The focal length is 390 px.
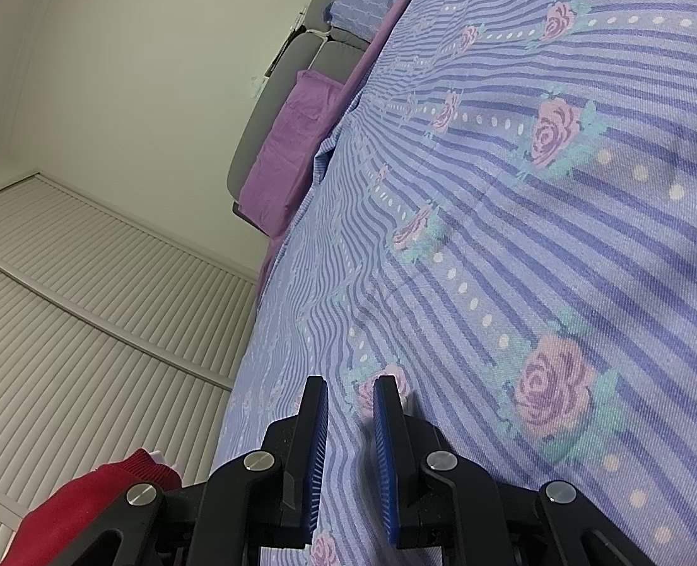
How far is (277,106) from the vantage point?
1.54 meters

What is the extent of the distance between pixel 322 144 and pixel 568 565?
0.89m

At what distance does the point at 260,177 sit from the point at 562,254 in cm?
160.2

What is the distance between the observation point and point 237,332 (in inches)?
67.64

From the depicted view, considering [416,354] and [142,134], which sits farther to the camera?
[142,134]

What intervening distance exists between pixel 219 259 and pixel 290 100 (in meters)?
1.04

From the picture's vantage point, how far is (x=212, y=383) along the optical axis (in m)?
1.41

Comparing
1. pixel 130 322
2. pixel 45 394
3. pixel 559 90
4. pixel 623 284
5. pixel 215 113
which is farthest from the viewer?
pixel 215 113

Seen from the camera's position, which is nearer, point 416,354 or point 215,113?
point 416,354

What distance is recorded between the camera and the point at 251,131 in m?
1.62

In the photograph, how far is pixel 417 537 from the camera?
0.06 metres

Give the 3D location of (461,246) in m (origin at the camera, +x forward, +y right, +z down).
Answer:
(0.116, 0.035, -0.011)

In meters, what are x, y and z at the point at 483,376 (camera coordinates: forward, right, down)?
(0.088, 0.032, 0.022)

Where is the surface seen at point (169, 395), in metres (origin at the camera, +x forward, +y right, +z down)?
(1.257, -0.649, 0.407)

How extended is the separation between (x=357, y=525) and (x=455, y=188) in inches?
4.45

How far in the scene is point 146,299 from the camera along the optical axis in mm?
1575

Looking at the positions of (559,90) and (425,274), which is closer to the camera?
(559,90)

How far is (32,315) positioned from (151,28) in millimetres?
1532

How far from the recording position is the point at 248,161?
5.428 ft

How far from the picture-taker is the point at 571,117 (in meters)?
0.08

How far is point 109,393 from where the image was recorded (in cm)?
112.0

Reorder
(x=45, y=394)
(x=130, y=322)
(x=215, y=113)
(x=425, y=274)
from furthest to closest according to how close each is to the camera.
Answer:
(x=215, y=113) > (x=130, y=322) > (x=45, y=394) > (x=425, y=274)

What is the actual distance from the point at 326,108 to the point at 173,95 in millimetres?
955
